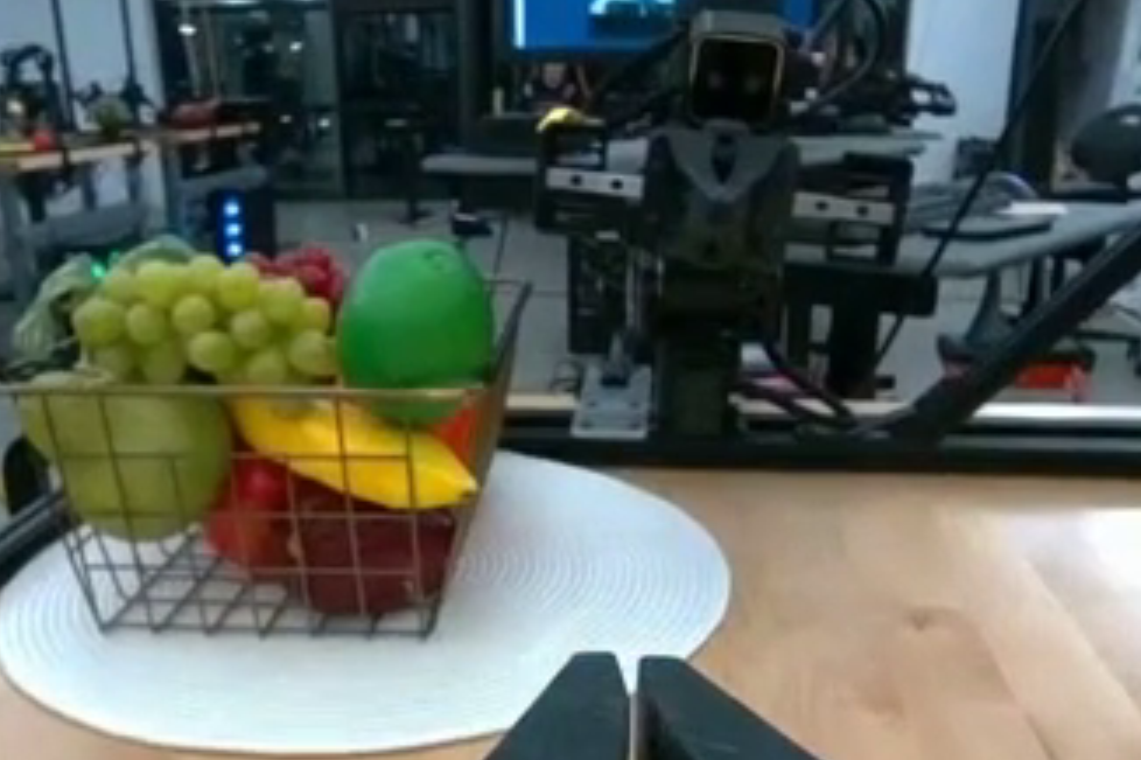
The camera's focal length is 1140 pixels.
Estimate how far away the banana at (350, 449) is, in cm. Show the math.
True size ~ 11.7 cm
Opposite edges: (231, 403), (470, 495)
Size in the image = sqrt((470 - 231)**2 + (495 - 403)**2) = 256 px
Distance = focal length * true size / size in the image = 1140 * 11.7 / 256 = 52.1 cm
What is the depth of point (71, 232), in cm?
494.8
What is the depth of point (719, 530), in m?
0.643
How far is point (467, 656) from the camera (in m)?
0.506
